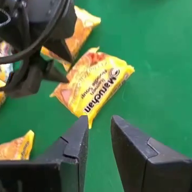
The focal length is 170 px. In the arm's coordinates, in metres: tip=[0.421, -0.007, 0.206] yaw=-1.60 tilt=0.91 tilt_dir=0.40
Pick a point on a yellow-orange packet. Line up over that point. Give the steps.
Yellow-orange packet: pixel (95, 88)
Where the gripper would land: (154, 156)
Gap right in the image: about -0.078 m
Gap up in the image: about 0.121 m
Image right, in the arm's axes = (cos(yaw), sin(yaw)) = (cos(-1.60), sin(-1.60)) = (-0.029, -1.000)
Image up, in the arm's axes = (-sin(yaw), cos(yaw)) = (1.000, -0.029)
Move = gap right * image right + gap up * image up = -0.078 * (-0.029, -1.000) + 0.121 * (1.000, -0.029) = (0.123, 0.074) m
Goal = tip + move = (0.421, -0.007) + (0.123, 0.074) = (0.544, 0.067) m
Distance to move = sqrt(0.123^2 + 0.074^2) = 0.144 m
Already lined up (within 0.02 m)? 0.144 >= 0.02, so no
